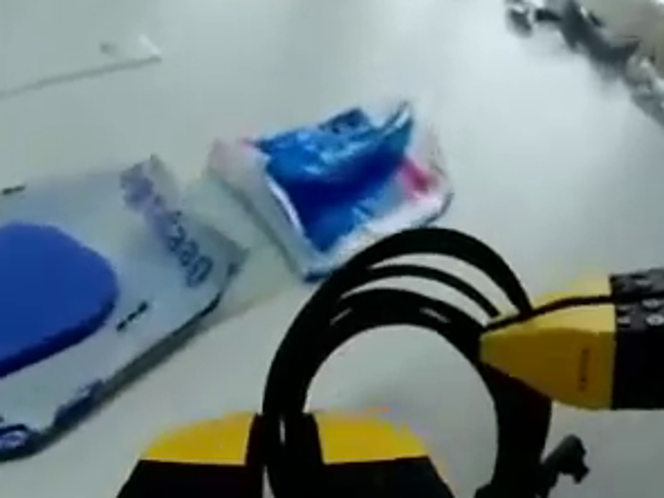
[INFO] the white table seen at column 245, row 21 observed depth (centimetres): 45.3
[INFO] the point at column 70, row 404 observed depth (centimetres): 15.5
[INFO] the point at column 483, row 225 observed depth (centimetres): 31.3
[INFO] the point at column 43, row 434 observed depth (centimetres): 14.6
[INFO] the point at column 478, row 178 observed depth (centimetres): 35.2
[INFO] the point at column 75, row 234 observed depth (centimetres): 20.7
